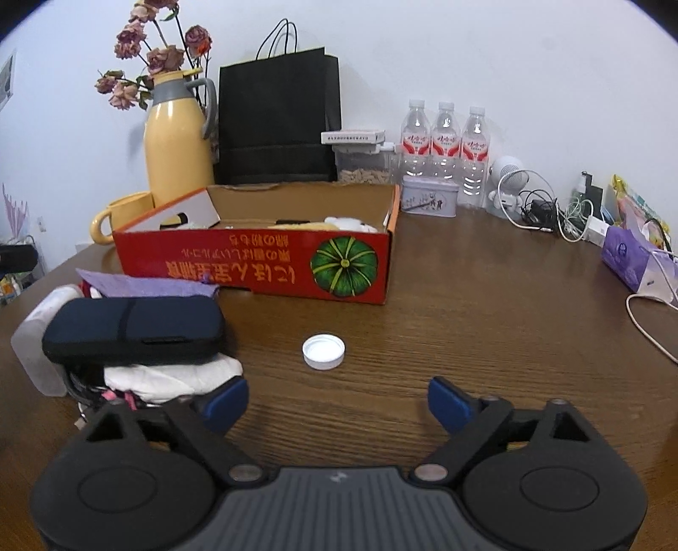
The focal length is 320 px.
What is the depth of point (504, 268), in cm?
36.3
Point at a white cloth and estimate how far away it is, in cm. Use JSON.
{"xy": [169, 379], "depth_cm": 17.5}
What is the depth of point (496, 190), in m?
0.58
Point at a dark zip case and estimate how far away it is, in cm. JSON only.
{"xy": [133, 328], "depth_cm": 17.3}
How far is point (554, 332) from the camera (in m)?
0.25
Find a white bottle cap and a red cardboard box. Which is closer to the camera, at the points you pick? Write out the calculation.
White bottle cap: pixel (323, 352), depth ~ 22.2 cm
Red cardboard box: pixel (263, 266), depth ~ 28.7 cm
Comparison: 22.2 < 28.7
Closer: white bottle cap
